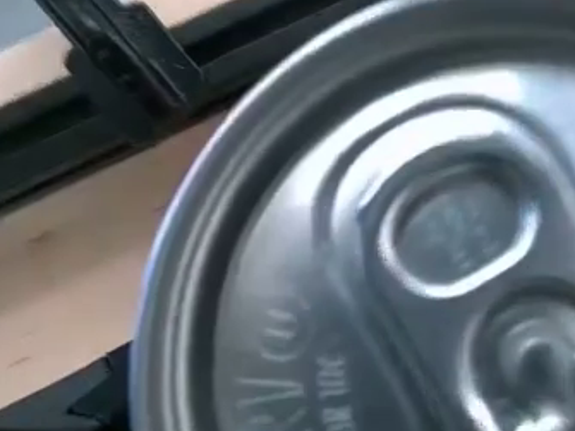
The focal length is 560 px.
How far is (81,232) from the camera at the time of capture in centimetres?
16.4

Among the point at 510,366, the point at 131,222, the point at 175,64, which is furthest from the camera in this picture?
the point at 131,222

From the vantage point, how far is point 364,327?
2.59 inches

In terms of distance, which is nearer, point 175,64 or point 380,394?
point 380,394

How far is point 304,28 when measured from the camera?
143 millimetres

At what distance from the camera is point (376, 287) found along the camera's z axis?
66 millimetres

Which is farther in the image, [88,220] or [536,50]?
[88,220]

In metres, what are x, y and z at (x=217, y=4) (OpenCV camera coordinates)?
(-0.017, -0.055, 0.148)

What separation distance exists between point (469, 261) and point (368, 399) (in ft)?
0.07

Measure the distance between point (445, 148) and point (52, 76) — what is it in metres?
0.12

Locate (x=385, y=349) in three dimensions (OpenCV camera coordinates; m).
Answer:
(0.012, 0.016, 0.065)

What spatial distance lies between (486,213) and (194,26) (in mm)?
104

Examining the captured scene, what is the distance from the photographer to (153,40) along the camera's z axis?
0.449 ft

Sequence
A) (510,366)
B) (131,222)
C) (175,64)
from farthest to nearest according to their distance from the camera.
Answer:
(131,222) → (175,64) → (510,366)

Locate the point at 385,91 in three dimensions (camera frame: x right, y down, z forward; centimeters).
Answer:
(1.3, -1.6, 7.3)

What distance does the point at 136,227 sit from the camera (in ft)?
0.53

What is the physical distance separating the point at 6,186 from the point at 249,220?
0.349ft

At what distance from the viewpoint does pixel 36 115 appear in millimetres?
153

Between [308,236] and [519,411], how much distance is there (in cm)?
3.3

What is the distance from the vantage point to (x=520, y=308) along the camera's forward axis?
62 millimetres

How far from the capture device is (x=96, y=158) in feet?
0.52

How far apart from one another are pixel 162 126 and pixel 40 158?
1.35 inches

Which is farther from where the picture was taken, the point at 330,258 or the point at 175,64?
the point at 175,64
